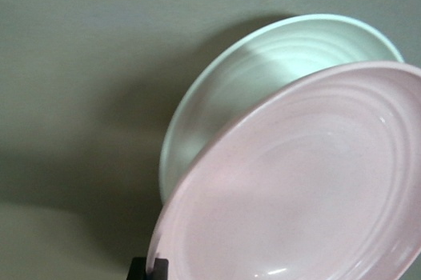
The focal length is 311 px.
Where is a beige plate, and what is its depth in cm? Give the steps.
Pixel: (263, 71)
Edge pixels: (162, 144), (367, 24)
Size in pixels = sqrt((367 - 162)^2 + (144 - 24)^2) = 238 px
Actual size ≈ 14.6 cm
Depth = focal length * actual size / size in pixels = 311 * 14.6 / 238 = 19.1 cm
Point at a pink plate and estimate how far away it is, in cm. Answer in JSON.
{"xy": [303, 207], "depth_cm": 19.2}
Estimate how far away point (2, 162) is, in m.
0.20
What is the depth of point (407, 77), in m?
0.15
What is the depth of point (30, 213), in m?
0.22
